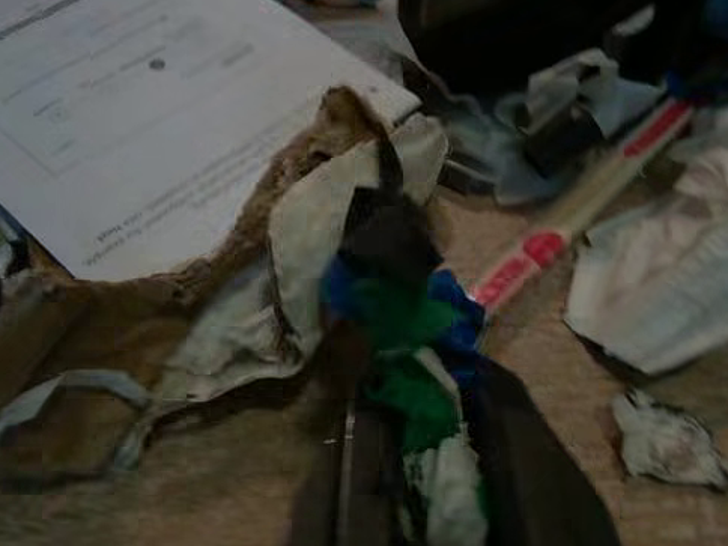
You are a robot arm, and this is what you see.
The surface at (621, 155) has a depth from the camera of 0.170m.
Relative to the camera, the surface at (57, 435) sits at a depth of 0.115m.
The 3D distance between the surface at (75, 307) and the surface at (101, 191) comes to 0.043m.
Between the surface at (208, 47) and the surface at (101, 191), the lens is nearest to the surface at (101, 191).
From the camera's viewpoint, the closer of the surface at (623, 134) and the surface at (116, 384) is the surface at (116, 384).
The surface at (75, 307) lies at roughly 0.112m from the camera.
